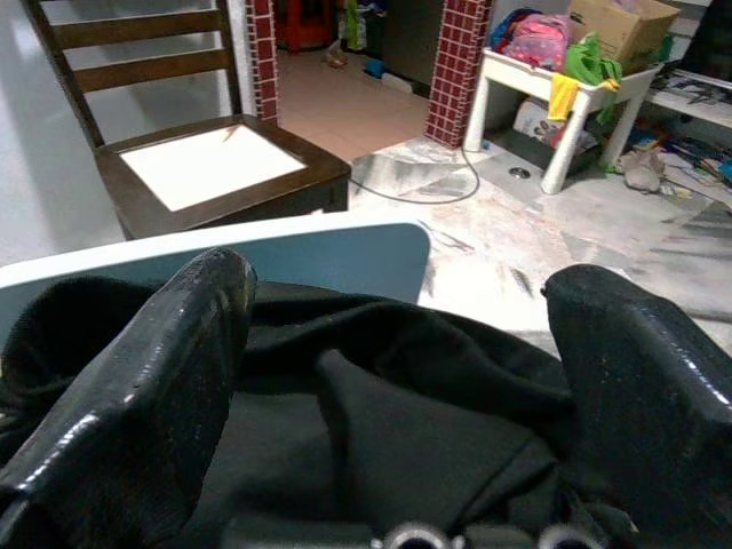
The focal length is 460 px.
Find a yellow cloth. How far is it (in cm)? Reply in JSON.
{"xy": [565, 88], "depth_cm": 146.2}
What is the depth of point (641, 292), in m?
0.077
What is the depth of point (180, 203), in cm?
80.9
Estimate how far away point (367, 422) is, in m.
0.185
